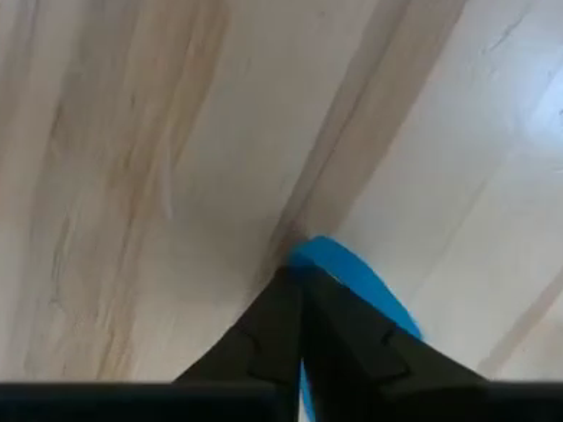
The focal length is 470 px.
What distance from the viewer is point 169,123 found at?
0.292 ft

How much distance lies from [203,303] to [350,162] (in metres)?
0.05

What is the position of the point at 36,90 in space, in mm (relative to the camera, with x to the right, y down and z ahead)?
(-43, -21, 80)

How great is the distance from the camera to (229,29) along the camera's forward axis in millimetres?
84

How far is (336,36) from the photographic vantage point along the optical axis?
0.09 meters

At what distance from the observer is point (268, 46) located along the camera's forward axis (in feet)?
0.28

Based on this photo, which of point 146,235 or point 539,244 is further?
point 539,244

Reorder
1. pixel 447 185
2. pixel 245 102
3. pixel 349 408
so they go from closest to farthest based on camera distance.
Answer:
pixel 349 408 < pixel 245 102 < pixel 447 185

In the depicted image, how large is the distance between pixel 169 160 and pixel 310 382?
5.2 centimetres

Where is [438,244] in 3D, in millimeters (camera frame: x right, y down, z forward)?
(40, 8, 121)

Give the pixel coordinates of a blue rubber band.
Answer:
(365, 295)

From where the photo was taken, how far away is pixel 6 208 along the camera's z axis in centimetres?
8.9

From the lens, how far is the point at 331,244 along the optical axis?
11.1 cm

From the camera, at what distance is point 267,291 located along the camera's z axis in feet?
0.30

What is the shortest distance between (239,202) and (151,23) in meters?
0.04

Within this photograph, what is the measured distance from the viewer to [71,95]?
8.2 centimetres

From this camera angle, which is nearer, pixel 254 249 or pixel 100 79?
pixel 100 79

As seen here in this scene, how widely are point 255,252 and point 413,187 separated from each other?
4.0 centimetres
